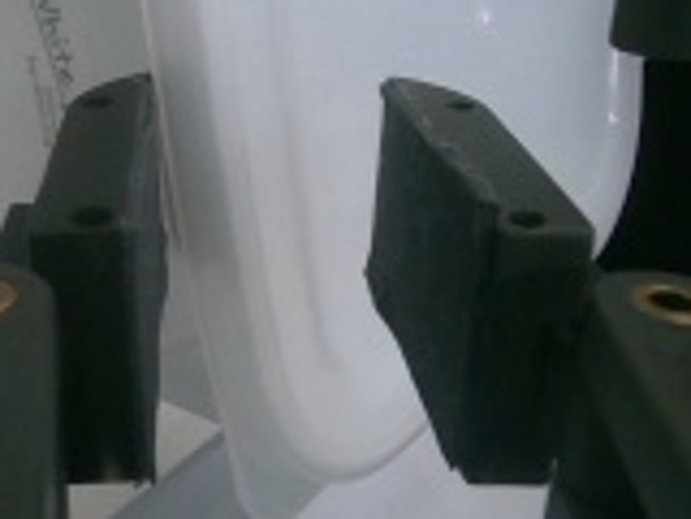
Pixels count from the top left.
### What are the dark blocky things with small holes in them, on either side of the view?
They are the fingers of my own gripper.

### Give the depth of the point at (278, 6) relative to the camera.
122 mm.

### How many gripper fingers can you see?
I can see two gripper fingers.

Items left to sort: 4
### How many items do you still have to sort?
4 items

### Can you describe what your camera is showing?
A smooth, whitish plastic item with a rounded end is behind the two dark fingers of my gripper, with pale surfaces around it and some handwriting at the upper left.

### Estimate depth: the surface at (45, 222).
75 mm.

